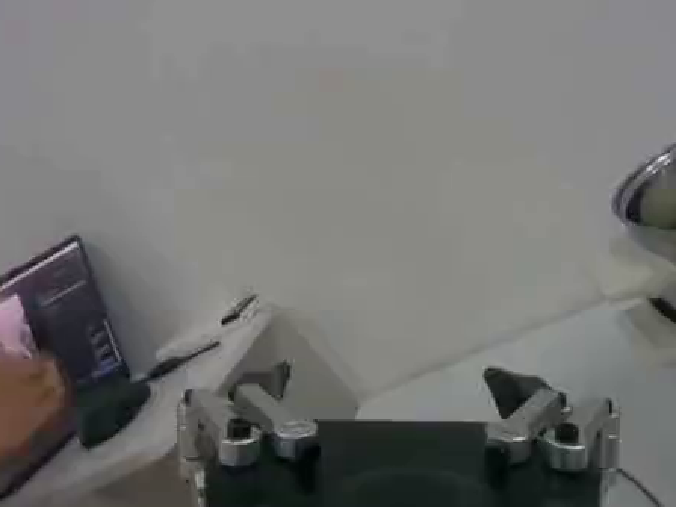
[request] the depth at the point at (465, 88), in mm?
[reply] In camera coordinates, the point at (465, 88) has a depth of 664mm.
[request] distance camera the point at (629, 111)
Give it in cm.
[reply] The distance between the lens and the point at (629, 111) is 62.5cm.
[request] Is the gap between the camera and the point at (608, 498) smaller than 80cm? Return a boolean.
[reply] True
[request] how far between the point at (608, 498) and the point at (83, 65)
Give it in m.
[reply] The point at (83, 65) lies at a distance from the point at (608, 498) of about 0.871m.
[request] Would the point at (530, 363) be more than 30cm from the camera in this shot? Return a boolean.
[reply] True
